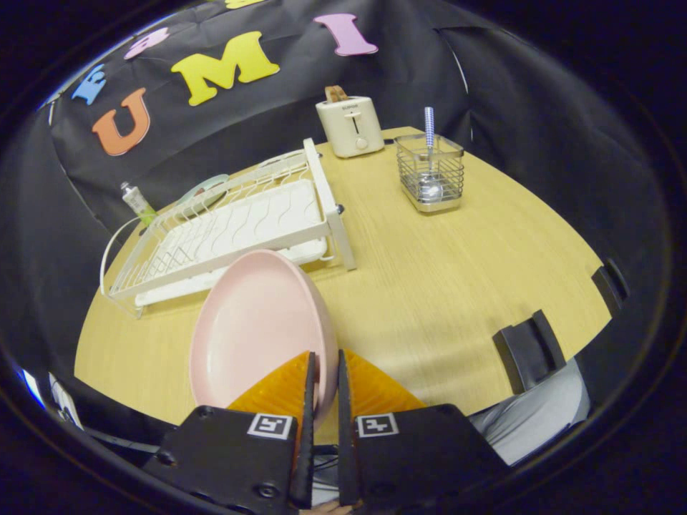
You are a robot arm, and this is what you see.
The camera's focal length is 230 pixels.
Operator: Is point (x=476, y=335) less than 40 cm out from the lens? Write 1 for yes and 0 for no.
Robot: 1
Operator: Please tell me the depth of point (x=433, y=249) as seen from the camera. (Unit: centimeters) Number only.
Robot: 27.9
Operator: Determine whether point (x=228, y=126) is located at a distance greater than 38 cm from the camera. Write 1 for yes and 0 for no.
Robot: 1
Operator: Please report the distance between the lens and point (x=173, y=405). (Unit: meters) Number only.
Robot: 0.165
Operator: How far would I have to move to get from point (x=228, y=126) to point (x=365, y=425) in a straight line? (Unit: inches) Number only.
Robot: 36.3
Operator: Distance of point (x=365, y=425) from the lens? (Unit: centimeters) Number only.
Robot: 5.5
